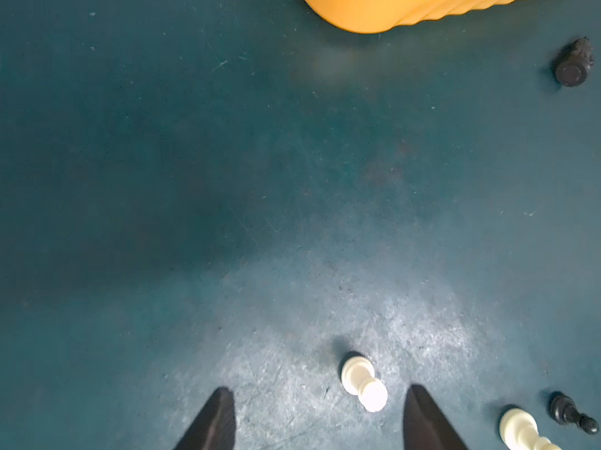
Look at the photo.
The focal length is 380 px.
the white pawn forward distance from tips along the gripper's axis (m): 0.07
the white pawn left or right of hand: right
